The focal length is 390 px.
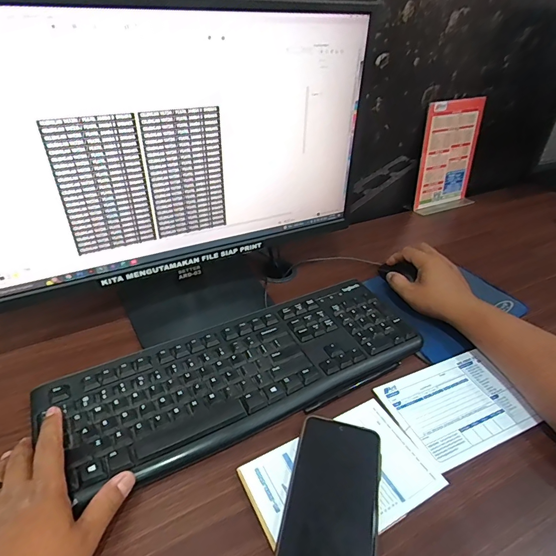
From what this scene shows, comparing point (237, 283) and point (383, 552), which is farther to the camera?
point (237, 283)

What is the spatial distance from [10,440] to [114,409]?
0.332ft

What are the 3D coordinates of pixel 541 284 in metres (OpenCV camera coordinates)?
(0.417, 0.011, 0.610)

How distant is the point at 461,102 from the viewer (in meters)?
0.745

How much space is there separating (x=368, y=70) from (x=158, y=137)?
402 millimetres

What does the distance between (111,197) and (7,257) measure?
123 mm

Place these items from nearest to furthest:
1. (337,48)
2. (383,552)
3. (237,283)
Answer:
(383,552)
(337,48)
(237,283)

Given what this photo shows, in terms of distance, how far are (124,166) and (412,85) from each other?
531 mm

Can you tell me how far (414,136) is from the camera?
0.752m

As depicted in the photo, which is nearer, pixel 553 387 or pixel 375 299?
pixel 553 387

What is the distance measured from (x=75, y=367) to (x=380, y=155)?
0.629 meters

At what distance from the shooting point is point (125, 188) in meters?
0.425

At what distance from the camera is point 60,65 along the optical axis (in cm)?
34.4

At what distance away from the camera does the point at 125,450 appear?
0.362 metres

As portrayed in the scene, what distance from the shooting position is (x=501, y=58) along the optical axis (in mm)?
730

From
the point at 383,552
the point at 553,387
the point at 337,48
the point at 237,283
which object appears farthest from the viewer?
the point at 237,283

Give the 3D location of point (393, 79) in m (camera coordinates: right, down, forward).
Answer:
(0.198, -0.339, 0.662)

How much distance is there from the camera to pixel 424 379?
18.02 inches

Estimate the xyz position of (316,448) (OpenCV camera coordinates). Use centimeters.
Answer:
(3.7, 16.3, 36.7)

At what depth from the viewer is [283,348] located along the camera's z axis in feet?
1.535

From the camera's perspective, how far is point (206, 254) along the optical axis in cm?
51.6

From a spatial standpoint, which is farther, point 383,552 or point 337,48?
point 337,48

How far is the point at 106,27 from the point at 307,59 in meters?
0.214
